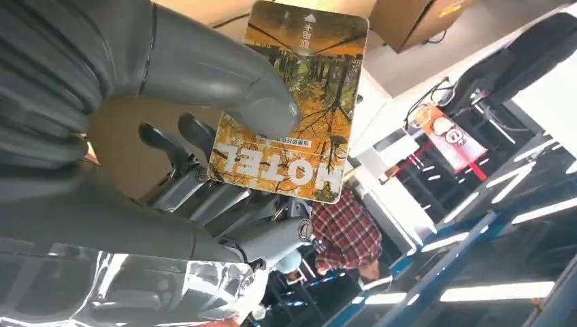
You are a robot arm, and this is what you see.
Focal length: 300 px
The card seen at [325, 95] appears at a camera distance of 122 millimeters.
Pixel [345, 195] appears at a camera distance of 2327 millimeters.
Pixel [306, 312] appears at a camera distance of 5387 millimeters.
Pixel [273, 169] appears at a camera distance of 122 millimeters.
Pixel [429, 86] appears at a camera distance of 604 millimeters.
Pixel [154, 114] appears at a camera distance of 413 millimeters.
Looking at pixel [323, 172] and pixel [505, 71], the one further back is pixel [505, 71].
